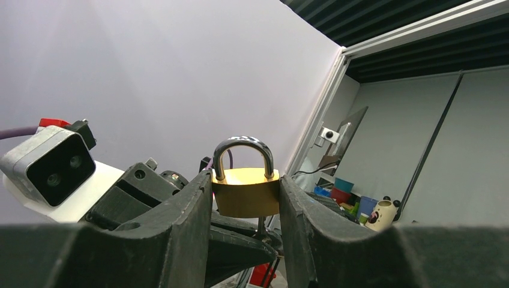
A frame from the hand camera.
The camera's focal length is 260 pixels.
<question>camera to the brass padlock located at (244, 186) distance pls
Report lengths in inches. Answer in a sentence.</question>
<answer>Relative to the camera, the brass padlock located at (244, 186) sits at a depth of 5.0 inches.</answer>
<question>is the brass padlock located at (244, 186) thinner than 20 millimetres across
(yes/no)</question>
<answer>no</answer>
